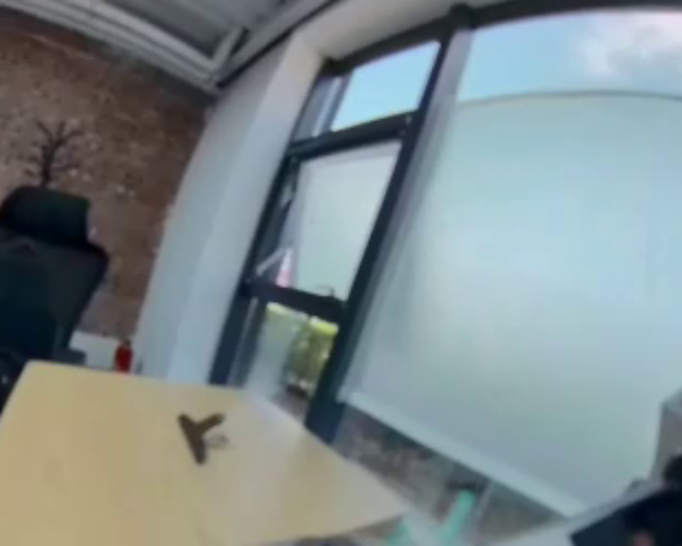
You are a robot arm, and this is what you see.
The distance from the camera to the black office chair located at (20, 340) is 86 centimeters.
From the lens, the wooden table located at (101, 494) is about 27 centimeters away.
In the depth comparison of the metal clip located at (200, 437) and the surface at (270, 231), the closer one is the metal clip located at (200, 437).
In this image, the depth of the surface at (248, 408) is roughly 75 centimeters.
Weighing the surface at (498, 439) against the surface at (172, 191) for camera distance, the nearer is the surface at (498, 439).
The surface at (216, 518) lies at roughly 31 centimeters from the camera.
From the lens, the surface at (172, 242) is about 234 centimeters away.
